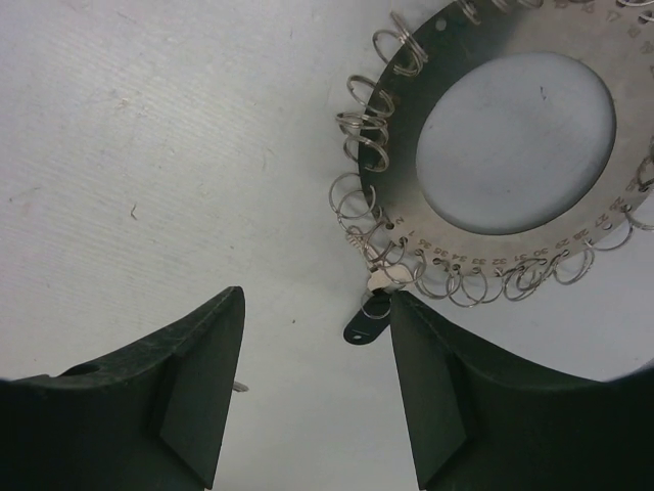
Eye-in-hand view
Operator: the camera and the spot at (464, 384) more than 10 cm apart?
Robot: no
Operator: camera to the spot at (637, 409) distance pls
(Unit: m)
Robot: 0.038
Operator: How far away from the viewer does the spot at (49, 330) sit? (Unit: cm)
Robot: 26.8
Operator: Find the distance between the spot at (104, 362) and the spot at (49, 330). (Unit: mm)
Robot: 241
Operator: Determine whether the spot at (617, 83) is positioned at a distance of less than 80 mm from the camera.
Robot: no
